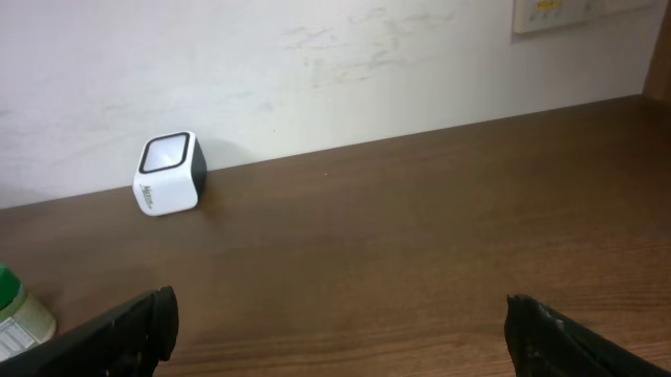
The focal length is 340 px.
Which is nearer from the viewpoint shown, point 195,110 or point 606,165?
point 606,165

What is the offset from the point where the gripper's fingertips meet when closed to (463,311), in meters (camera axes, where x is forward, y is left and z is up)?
(0.186, -0.109, -0.069)

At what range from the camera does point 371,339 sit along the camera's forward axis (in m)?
0.274

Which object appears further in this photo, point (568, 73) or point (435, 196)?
point (568, 73)

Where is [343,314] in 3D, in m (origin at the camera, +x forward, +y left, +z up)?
(0.301, -0.010, -0.113)

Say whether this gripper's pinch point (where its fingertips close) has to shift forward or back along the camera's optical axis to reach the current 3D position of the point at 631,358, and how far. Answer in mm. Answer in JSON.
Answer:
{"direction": "back", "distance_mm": 34}

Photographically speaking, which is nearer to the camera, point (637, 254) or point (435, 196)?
point (637, 254)

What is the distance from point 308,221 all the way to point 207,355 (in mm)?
194

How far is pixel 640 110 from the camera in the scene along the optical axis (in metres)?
0.547

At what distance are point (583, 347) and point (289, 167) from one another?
54.1 cm

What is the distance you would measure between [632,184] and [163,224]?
60.6 centimetres

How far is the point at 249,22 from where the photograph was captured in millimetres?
521

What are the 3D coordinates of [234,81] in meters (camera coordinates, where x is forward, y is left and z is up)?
(0.564, 0.163, 0.177)

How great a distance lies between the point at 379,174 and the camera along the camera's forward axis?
51.1cm

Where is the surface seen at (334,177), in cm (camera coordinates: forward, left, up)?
(52.8, -0.4, 1.5)

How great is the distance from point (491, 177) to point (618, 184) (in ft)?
0.445

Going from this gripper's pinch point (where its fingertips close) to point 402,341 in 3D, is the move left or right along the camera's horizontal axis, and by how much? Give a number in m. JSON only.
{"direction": "right", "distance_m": 0.055}

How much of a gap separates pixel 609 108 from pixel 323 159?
0.496 meters

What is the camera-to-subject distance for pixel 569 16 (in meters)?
0.537

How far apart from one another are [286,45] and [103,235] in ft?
1.317

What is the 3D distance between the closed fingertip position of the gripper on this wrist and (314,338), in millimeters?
210

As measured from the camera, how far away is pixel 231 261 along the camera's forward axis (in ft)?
1.294

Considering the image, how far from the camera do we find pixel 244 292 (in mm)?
346

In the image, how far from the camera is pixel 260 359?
10.85 inches

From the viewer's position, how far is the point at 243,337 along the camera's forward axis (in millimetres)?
297

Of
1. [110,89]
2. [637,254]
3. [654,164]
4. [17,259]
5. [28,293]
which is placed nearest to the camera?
[637,254]

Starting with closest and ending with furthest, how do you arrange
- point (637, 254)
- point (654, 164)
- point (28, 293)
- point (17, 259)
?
point (637, 254), point (28, 293), point (654, 164), point (17, 259)
